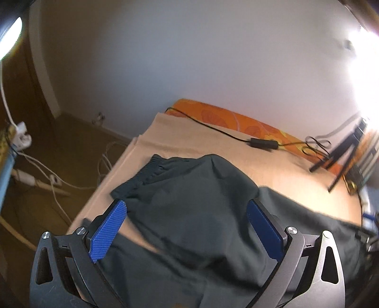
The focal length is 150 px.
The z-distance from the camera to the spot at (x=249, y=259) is 15 centimetres.
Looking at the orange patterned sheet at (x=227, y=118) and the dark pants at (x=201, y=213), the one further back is the orange patterned sheet.
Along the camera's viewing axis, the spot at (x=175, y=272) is 15 centimetres out.
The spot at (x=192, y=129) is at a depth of 33 centimetres.
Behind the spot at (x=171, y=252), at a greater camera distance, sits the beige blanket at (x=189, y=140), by 15 centimetres.
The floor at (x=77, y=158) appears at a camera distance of 68 centimetres.
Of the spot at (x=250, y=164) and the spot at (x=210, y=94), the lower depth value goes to the spot at (x=250, y=164).
